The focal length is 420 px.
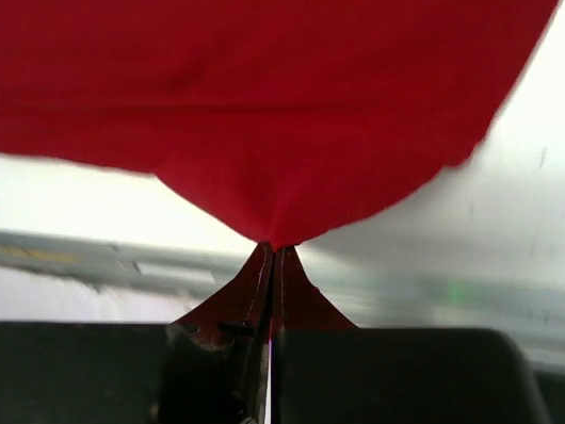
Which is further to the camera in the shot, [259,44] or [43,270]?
[43,270]

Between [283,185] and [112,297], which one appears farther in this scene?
[112,297]

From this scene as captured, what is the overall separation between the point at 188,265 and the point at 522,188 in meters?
0.256

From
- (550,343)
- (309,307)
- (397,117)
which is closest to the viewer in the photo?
(309,307)

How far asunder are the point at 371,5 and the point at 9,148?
12.77 inches

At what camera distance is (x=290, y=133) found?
27.8 cm

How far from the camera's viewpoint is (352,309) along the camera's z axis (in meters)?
0.315

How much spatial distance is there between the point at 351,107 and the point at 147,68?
0.483 feet

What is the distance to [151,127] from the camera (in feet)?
1.004

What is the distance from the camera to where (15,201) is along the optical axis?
1.307ft

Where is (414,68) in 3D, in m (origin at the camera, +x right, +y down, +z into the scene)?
(0.078, -0.084, 0.242)

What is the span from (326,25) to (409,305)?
19.8 cm

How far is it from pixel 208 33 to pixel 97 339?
10.91 inches

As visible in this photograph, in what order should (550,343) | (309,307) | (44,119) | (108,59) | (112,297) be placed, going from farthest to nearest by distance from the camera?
(112,297) > (44,119) > (108,59) > (550,343) > (309,307)

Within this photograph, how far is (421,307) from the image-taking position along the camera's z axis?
29.6 centimetres

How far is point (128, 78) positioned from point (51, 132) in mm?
90

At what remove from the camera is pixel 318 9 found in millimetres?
248

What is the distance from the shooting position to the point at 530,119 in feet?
0.775

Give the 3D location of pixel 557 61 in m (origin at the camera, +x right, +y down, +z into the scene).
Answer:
(0.152, -0.083, 0.223)

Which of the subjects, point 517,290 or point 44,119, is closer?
point 517,290

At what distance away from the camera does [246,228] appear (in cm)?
30.1

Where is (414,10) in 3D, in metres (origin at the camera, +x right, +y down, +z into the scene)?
(0.074, -0.114, 0.231)

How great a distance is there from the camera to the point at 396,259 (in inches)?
11.43
